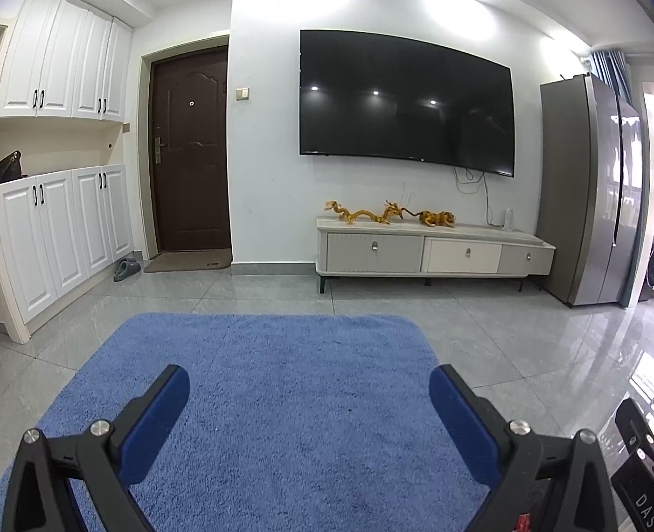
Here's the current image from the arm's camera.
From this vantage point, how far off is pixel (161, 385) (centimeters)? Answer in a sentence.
The z-distance from the camera to pixel (161, 385) is 8.3 cm.
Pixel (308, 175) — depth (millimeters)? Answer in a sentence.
The camera is separated from pixel (308, 175) by 1739 mm.
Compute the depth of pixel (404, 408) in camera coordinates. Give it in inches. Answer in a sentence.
From where the picture was taken, pixel (404, 408) is about 12.3 in away.
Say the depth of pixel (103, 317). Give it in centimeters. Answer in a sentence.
Pixel (103, 317) is at a depth of 131.4 cm.
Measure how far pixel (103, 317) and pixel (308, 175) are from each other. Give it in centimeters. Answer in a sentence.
Measured point to point, pixel (103, 317) and pixel (308, 175) are 155.5 cm apart.
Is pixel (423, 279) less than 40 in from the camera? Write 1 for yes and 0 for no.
0
